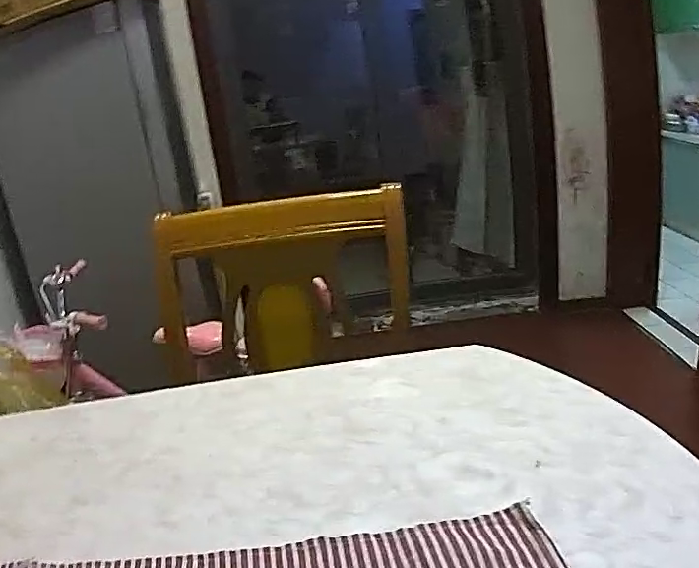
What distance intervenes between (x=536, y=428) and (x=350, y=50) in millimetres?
2388

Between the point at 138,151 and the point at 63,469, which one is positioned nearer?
the point at 63,469

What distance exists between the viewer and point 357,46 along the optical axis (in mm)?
2631

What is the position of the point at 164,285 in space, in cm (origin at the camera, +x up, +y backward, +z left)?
(0.3, -95.7, 29.9)

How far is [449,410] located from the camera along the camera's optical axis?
2.108 ft

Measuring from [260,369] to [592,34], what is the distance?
2.452 metres

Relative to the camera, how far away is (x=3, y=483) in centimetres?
57.9

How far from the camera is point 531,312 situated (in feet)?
9.720

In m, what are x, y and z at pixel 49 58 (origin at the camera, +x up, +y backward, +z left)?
(0.747, -1.621, 0.892)

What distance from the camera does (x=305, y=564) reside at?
0.435m

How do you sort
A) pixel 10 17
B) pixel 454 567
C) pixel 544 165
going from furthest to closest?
pixel 544 165 → pixel 10 17 → pixel 454 567

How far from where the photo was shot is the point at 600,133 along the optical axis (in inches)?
106.30

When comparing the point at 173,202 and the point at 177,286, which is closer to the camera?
the point at 177,286

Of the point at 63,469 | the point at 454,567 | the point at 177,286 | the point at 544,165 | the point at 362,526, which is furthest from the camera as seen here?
the point at 544,165

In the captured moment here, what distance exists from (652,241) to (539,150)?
77.8 centimetres

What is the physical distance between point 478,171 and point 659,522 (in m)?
2.673

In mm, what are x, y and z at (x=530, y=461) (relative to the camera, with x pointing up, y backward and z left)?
(-162, -538, -174)

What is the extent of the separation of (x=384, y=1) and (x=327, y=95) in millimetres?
538

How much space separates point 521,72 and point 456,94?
1.120ft

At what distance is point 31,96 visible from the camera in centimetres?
164.5

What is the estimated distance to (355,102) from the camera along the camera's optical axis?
2.724 meters

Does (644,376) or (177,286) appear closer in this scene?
(177,286)

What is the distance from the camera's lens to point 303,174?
9.129 ft
